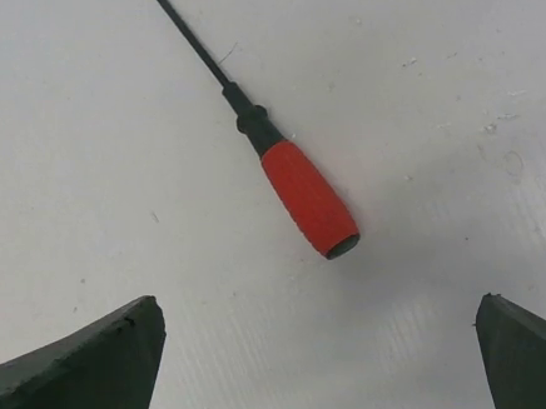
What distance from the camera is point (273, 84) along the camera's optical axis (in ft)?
0.873

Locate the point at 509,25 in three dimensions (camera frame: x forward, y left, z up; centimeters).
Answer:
(22.7, -10.1, 7.6)

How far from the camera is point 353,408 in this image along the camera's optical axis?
244mm

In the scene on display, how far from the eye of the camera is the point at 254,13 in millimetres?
271

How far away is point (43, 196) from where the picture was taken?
1.037ft

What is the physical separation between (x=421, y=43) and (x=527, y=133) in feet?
0.202

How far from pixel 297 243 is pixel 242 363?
0.218ft

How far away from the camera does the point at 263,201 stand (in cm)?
26.5

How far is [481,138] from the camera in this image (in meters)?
0.229

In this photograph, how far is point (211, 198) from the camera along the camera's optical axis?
0.906 ft

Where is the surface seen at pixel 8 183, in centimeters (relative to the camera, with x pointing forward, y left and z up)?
(32.6, 15.1, 1.1)

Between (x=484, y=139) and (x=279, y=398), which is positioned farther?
(x=279, y=398)

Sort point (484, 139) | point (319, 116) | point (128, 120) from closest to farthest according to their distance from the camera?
point (484, 139), point (319, 116), point (128, 120)

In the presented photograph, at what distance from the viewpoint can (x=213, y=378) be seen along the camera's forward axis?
27.2 cm

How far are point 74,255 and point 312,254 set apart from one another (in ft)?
0.451

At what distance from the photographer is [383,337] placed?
0.789 ft

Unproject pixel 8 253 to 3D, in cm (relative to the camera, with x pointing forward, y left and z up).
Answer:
(32.5, 15.1, -2.9)

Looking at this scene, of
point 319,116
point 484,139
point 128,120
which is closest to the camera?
point 484,139

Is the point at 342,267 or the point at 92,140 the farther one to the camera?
the point at 92,140

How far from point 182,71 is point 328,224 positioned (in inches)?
4.53

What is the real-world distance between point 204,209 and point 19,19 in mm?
160

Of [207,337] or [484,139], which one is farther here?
[207,337]

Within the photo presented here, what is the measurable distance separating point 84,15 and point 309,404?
23.7 centimetres
